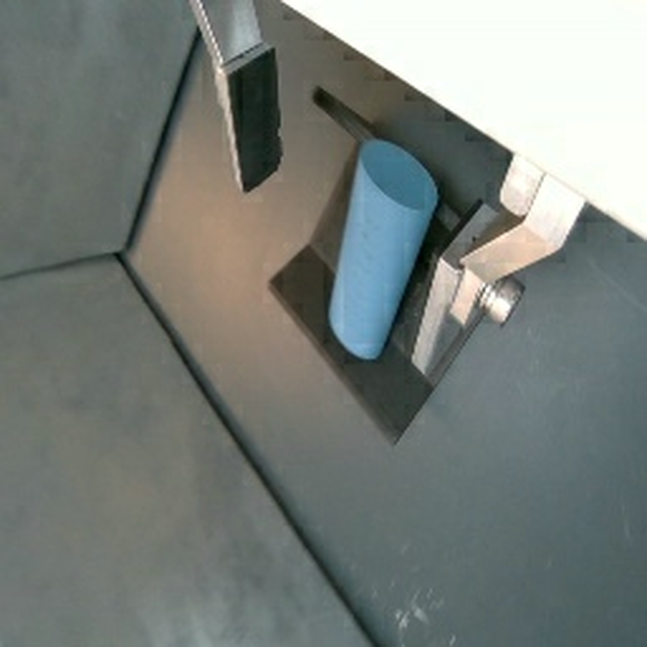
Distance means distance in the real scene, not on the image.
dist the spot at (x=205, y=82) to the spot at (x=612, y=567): 38.9 centimeters.
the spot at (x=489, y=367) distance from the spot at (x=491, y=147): 10.1 centimeters.
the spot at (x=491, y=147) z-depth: 23.6 centimeters.
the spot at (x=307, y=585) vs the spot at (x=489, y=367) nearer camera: The spot at (x=489, y=367).
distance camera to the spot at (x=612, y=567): 22.5 centimeters.
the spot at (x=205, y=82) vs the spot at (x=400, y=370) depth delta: 7.4 centimeters.
